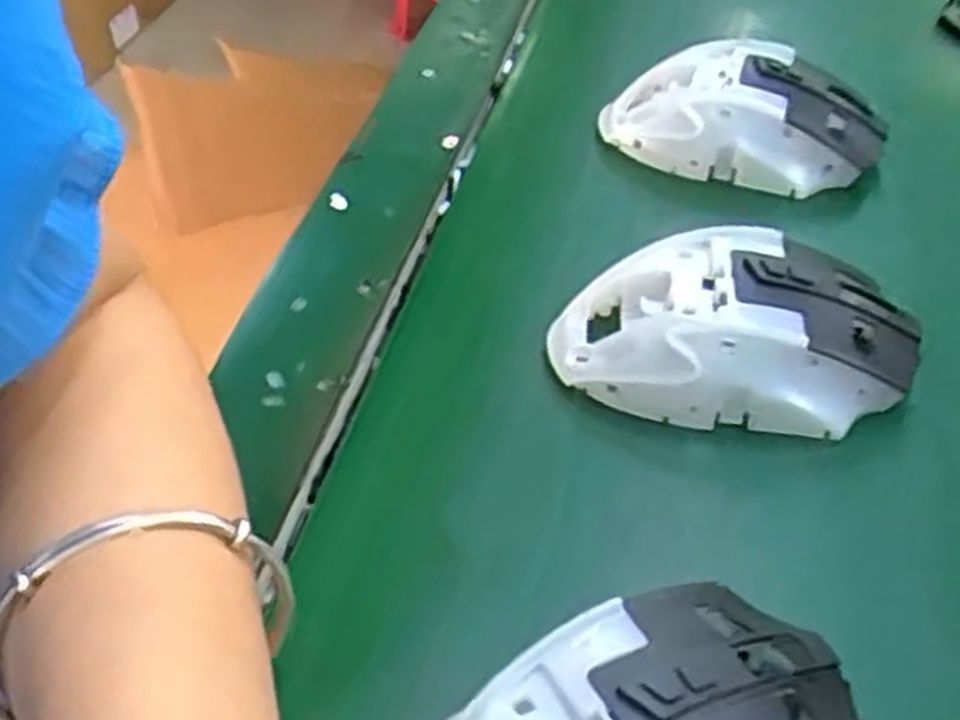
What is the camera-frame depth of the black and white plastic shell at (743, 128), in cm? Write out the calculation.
Edges: (602, 109), (880, 158)
Real size parallel to the image plane ≈ 11.9 cm
Apparent size = √((880 - 602)² + (158 - 109)²) = 282 px
Focal length ≈ 1020 px
Distance = focal length · real size / apparent size = 1020 · 11.9 / 282 = 43.0 cm
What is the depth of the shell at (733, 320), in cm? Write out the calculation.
Edges: (546, 333), (919, 360)
Real size parallel to the image plane ≈ 12.2 cm
Apparent size = √((919 - 546)² + (360 - 333)²) = 374 px
Distance = focal length · real size / apparent size = 1020 · 12.2 / 374 = 33.3 cm
